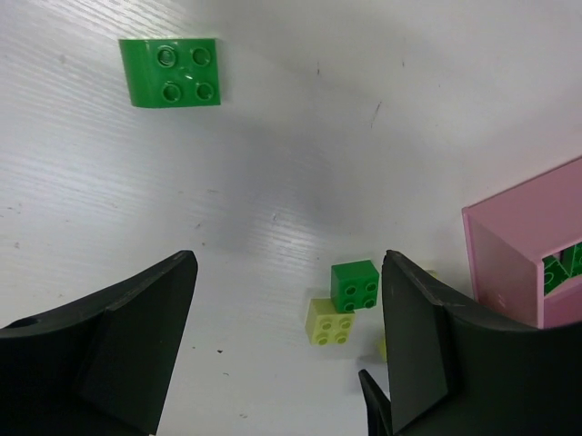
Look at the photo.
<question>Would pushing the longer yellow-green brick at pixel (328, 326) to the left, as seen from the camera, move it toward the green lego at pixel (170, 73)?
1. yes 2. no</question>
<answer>1</answer>
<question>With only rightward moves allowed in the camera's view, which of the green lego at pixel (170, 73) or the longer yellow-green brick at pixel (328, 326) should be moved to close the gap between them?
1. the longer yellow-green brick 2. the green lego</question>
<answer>2</answer>
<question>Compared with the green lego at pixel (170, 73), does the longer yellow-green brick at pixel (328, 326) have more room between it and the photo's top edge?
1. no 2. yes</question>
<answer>2</answer>
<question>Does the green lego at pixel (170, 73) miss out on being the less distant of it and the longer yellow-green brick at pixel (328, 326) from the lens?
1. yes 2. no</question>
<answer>2</answer>
